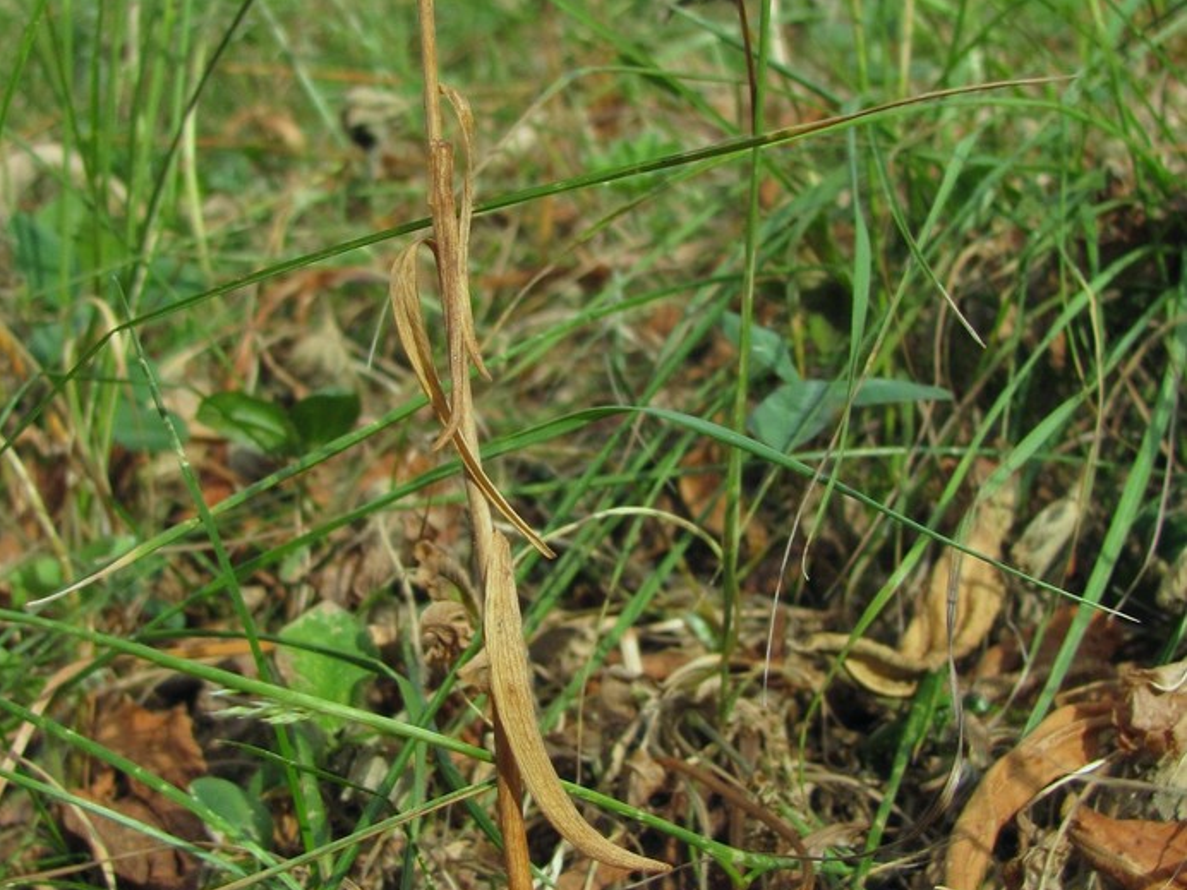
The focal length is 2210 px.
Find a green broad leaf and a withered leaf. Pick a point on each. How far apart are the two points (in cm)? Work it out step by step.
Green broad leaf: pixel (825, 407), depth ≈ 35.5 cm
Withered leaf: pixel (980, 841), depth ≈ 32.4 cm
Difference across the image ≈ 6.5 cm
Depth difference = 35.5 - 32.4 = 3.1 cm
Total distance = sqrt(difference across the image^2 + depth difference^2) = sqrt(6.5^2 + 3.1^2) = 7.2 cm
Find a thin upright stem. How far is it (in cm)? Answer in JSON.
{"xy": [515, 796], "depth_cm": 24.9}
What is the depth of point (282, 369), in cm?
46.3
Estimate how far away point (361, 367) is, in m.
0.442
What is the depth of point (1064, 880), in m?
0.323
